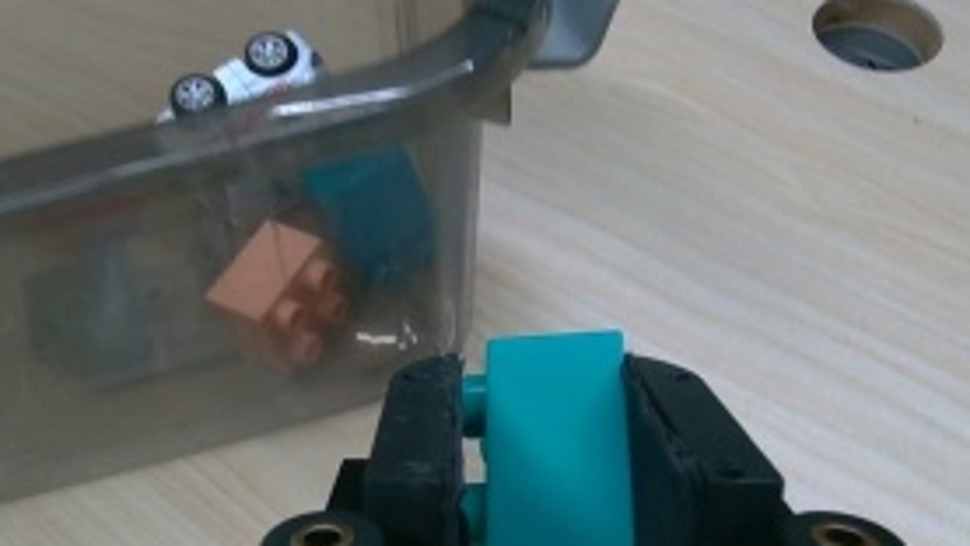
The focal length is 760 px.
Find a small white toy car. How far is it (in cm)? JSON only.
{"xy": [278, 64], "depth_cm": 24.2}
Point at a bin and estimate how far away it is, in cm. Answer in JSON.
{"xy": [64, 288], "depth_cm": 14.3}
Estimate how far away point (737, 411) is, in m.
0.227
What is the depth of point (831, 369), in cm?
23.2
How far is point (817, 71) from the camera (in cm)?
29.5
